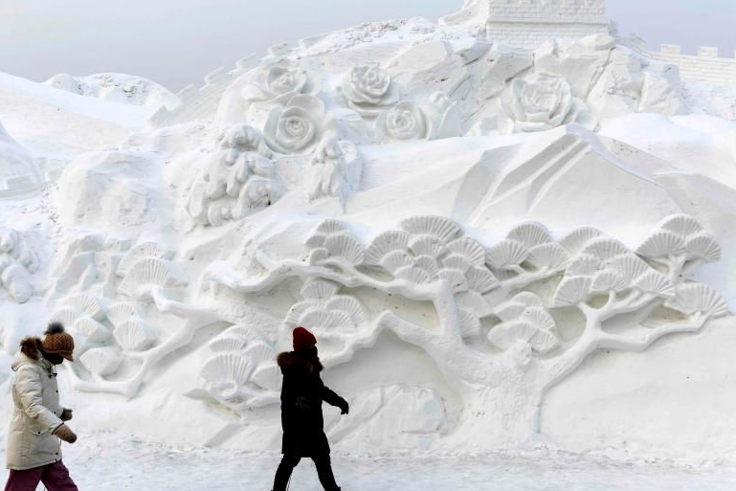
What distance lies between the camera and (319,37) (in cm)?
1419

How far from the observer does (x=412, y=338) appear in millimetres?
8182

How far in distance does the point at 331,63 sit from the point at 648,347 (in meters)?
6.53

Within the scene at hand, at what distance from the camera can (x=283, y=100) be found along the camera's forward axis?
10.5 metres

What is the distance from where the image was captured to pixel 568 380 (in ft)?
27.0

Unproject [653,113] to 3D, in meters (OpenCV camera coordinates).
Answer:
(3.82, -1.77, 12.39)

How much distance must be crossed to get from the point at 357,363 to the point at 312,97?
346 centimetres

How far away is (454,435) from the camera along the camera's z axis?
8012 mm

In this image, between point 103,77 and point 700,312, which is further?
point 103,77

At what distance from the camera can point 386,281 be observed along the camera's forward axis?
8.35 m

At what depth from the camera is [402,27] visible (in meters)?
14.8

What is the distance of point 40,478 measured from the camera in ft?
17.4

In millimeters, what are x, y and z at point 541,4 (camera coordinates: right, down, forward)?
(3174, -4421, 16830)

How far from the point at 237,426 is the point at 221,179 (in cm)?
262

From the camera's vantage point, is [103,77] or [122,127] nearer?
[122,127]

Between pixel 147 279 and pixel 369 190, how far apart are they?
238 cm

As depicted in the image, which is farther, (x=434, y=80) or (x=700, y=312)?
(x=434, y=80)

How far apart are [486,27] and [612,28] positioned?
7.78ft

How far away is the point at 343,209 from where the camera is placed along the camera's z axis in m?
9.15

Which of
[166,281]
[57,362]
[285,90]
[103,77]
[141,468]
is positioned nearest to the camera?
[57,362]

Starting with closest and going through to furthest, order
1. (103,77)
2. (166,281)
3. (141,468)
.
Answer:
(141,468) → (166,281) → (103,77)

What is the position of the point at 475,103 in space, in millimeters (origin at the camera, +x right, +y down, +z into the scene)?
(1462, -1933, 12539)

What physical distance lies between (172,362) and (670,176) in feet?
17.1
